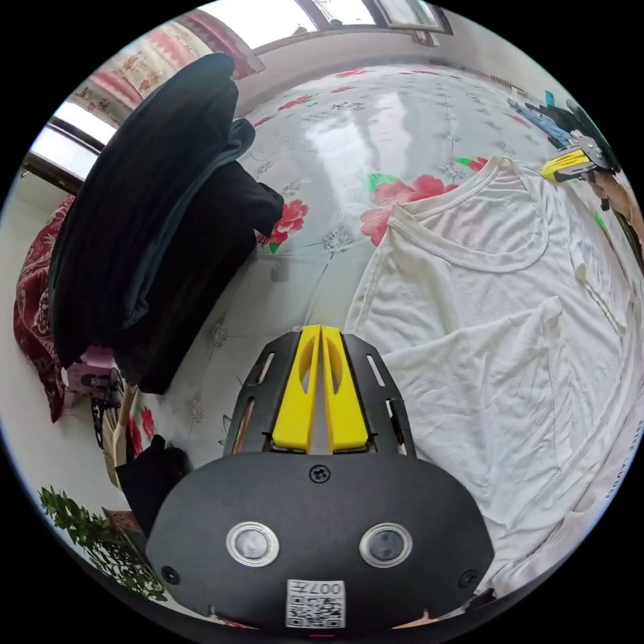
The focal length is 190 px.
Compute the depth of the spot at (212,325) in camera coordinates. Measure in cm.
roughly 25.7 cm
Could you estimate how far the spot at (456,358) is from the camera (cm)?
roughly 14.9 cm
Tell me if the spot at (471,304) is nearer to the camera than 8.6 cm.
no
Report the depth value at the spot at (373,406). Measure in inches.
roughly 2.9 in
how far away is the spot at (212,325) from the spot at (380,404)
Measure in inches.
roughly 10.6 in
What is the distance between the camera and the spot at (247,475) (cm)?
roughly 4.3 cm
